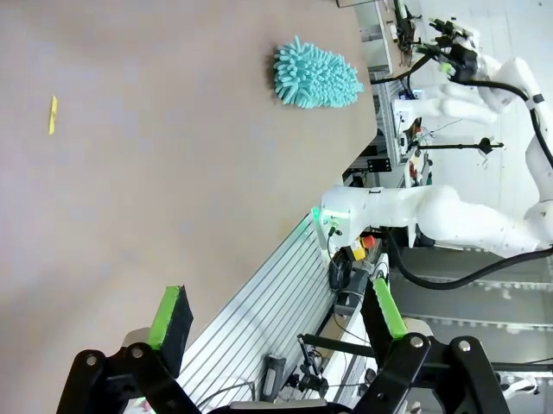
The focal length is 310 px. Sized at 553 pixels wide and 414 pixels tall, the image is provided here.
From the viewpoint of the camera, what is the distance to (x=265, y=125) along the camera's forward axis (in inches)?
17.61

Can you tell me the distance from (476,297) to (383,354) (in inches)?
192.87

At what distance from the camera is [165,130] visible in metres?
0.306

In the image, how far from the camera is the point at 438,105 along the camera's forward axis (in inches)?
76.39

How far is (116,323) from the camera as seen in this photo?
26.3 cm

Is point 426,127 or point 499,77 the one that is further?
point 426,127

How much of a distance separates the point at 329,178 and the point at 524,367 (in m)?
0.560

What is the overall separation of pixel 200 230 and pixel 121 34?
232 millimetres

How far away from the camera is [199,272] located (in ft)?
1.166

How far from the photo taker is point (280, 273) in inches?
29.57

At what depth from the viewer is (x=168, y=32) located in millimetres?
292

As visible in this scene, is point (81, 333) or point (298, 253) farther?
point (298, 253)

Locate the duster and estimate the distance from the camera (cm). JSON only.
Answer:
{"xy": [315, 78], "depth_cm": 49.4}

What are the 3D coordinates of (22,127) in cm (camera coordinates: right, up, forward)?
(-20.1, 6.7, 18.3)

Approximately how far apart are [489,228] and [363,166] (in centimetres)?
189.4

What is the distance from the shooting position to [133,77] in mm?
266

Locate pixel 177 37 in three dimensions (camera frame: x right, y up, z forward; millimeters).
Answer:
(-111, 196, 303)

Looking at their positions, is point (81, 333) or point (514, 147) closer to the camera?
point (81, 333)
